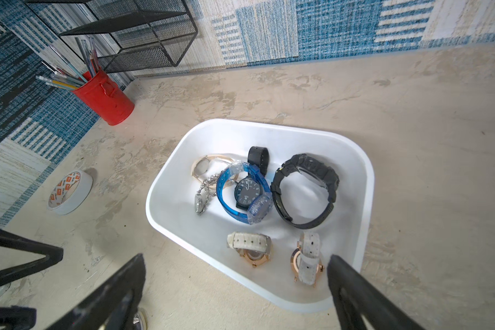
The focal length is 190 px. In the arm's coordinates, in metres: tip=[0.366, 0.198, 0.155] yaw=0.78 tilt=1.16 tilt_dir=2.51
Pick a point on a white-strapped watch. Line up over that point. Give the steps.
White-strapped watch: pixel (249, 244)
Spot straight below the gripper: (268, 288)
Error right in the picture ≈ -0.016 m
Error up in the picture ≈ 0.034 m
Picture right, in the arm's axes = (cos(yaw), sin(yaw)) = (cos(0.78), sin(0.78)) = (0.711, 0.703)
Picture up, in the arm's axes = (-sin(yaw), cos(yaw)) = (-0.703, 0.711)
Move = error right * picture right + error up * picture up = -0.016 * (0.711, 0.703) + 0.034 * (-0.703, 0.711) = (-0.035, 0.013) m
Target = tip + move = (0.366, 0.198) + (-0.035, 0.013) = (0.331, 0.211) m
Length of the move = sqrt((-0.035)^2 + 0.013^2) = 0.037 m
Lined up already (within 0.02 m)? 0.037 >= 0.02, so no
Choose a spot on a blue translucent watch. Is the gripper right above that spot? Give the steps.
Blue translucent watch: pixel (260, 205)
Spot straight below the gripper: (268, 288)
Error right in the picture ≈ -0.006 m
Error up in the picture ≈ 0.081 m
Picture right, in the arm's axes = (cos(yaw), sin(yaw)) = (cos(0.78), sin(0.78)) = (0.711, 0.703)
Picture up, in the arm's axes = (-sin(yaw), cos(yaw)) = (-0.703, 0.711)
Move = error right * picture right + error up * picture up = -0.006 * (0.711, 0.703) + 0.081 * (-0.703, 0.711) = (-0.061, 0.053) m
Target = tip + move = (0.366, 0.198) + (-0.061, 0.053) = (0.305, 0.251) m
Length of the move = sqrt((-0.061)^2 + 0.053^2) = 0.081 m
Lined up (within 0.02 m)? 0.081 >= 0.02, so no
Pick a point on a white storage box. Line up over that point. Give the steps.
White storage box: pixel (200, 233)
Spot straight below the gripper: (268, 288)
Error right in the picture ≈ -0.104 m
Error up in the picture ≈ 0.072 m
Picture right, in the arm's axes = (cos(yaw), sin(yaw)) = (cos(0.78), sin(0.78)) = (0.711, 0.703)
Picture up, in the arm's axes = (-sin(yaw), cos(yaw)) = (-0.703, 0.711)
Move = error right * picture right + error up * picture up = -0.104 * (0.711, 0.703) + 0.072 * (-0.703, 0.711) = (-0.125, -0.022) m
Target = tip + move = (0.366, 0.198) + (-0.125, -0.022) = (0.241, 0.176) m
Length of the move = sqrt((-0.125)^2 + (-0.022)^2) = 0.127 m
Lined up already (within 0.02 m)? 0.127 >= 0.02, so no
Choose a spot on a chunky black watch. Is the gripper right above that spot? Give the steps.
Chunky black watch: pixel (301, 163)
Spot straight below the gripper: (268, 288)
Error right in the picture ≈ 0.048 m
Error up in the picture ≈ 0.116 m
Picture right, in the arm's axes = (cos(yaw), sin(yaw)) = (cos(0.78), sin(0.78)) = (0.711, 0.703)
Picture up, in the arm's axes = (-sin(yaw), cos(yaw)) = (-0.703, 0.711)
Move = error right * picture right + error up * picture up = 0.048 * (0.711, 0.703) + 0.116 * (-0.703, 0.711) = (-0.047, 0.116) m
Target = tip + move = (0.366, 0.198) + (-0.047, 0.116) = (0.319, 0.314) m
Length of the move = sqrt((-0.047)^2 + 0.116^2) = 0.125 m
Lined up (within 0.02 m)? 0.125 >= 0.02, so no
